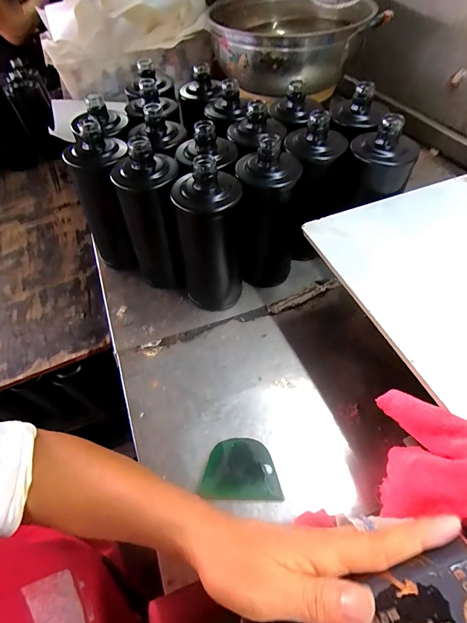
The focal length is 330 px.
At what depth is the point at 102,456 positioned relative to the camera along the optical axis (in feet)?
0.948

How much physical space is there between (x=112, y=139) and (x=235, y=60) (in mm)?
343

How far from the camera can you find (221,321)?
458mm

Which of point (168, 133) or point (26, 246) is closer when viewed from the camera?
point (168, 133)

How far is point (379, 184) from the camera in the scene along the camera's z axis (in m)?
0.407

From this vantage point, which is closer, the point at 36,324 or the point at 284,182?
the point at 284,182

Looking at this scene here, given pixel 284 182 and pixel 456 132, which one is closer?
pixel 284 182

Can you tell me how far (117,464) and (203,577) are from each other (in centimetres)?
12.3

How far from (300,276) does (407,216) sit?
161 mm

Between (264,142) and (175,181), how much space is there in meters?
0.107

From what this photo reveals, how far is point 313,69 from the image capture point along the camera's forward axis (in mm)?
618

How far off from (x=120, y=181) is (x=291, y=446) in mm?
351

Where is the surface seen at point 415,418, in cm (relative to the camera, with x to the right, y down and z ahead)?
(14.2, 8.4, 25.9)

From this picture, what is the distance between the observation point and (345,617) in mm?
158

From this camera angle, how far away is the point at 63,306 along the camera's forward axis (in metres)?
0.606

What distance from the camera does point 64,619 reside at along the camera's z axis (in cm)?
22.9

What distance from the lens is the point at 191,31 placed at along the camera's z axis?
74.4 centimetres

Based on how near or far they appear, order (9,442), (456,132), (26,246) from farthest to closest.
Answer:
(26,246) > (456,132) > (9,442)

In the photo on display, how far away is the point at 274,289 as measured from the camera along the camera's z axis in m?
0.491

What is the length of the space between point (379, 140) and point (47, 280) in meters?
0.615

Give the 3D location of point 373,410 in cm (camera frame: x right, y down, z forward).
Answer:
(15.6, 11.0, 36.9)

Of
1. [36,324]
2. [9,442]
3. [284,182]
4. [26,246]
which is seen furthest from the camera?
[26,246]

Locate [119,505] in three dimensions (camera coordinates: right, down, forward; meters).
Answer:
(-0.084, 0.143, 0.245)
